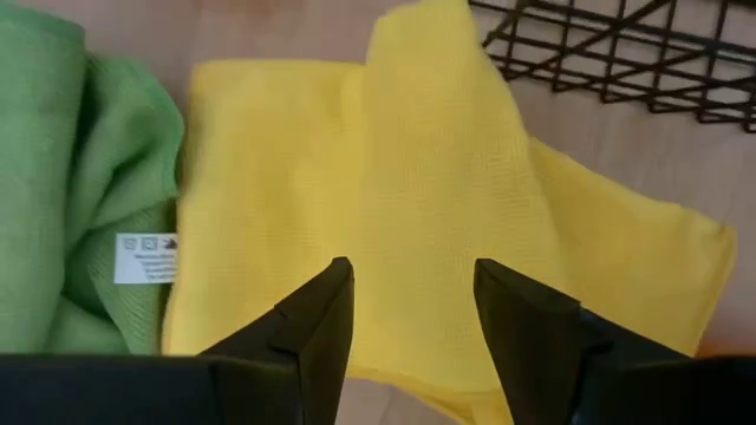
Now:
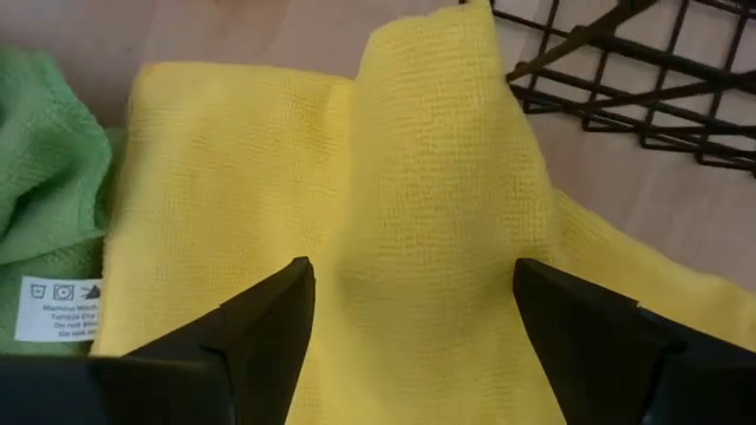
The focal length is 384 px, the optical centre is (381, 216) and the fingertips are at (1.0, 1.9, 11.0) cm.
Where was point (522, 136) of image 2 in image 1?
[503, 101]
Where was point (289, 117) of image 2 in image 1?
[314, 97]
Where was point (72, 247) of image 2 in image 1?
[152, 208]
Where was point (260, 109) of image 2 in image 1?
[291, 93]
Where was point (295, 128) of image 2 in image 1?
[319, 105]
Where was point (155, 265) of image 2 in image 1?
[217, 222]
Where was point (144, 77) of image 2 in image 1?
[198, 74]
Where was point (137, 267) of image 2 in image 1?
[204, 221]
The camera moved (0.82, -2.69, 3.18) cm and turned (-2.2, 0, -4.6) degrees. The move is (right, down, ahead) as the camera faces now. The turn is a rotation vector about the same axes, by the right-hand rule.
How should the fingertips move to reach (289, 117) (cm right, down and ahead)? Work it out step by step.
Same point in image 1: (314, 97)
Lens distortion: small
Without the rotation = (314, 97) rotated by (2.2, 0, 4.6) degrees = (324, 76)
Shift in y = 76 - 117 = -41 px
Pixels from centre = 76 - 216 = -140 px
Depth = (focal length * move down - pixels from centre * move ahead) / shift = (384 * (-2.69) - (-140) * 3.18) / (-41) = (-1032.96 - (-445.2)) / (-41) = -587.76 / (-41) = 14.3 cm
Right of the camera = (x - centre x) * depth / focal length = (289 - 381) * 14.3 / 384 = -3.4 cm
Down from the camera = (y - centre y) * depth / focal length = (117 - 216) * 14.3 / 384 = -3.7 cm
Offset = (right, down, depth) - fingertips = (-3.4, -3.7, 14.3) - (1.0, 1.9, 11.0) = (-4.4, -5.6, 3.3) cm
Would closing now pinch that exact spot? no
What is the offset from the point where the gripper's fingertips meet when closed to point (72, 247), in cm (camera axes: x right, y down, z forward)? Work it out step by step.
Same point in image 1: (152, 208)
Lens distortion: small
Without the rotation = (152, 208) rotated by (2.2, 0, 4.6) degrees = (153, 175)
Shift in x = 153 - 72 = 81 px
Pixels from centre = 153 - 381 = -228 px
Depth = (focal length * move right - pixels from centre * move ahead) / shift = (384 * 0.82 - (-228) * 3.18) / 81 = (314.88 - (-725.04)) / 81 = 1039.92 / 81 = 12.8 cm
Right of the camera = (x - centre x) * depth / focal length = (72 - 381) * 12.8 / 384 = -10.3 cm
Down from the camera = (y - centre y) * depth / focal length = (247 - 216) * 12.8 / 384 = 1.0 cm
Offset = (right, down, depth) - fingertips = (-10.3, 1.0, 12.8) - (1.0, 1.9, 11.0) = (-11.3, -0.9, 1.8) cm
Would closing now pinch that exact spot? no
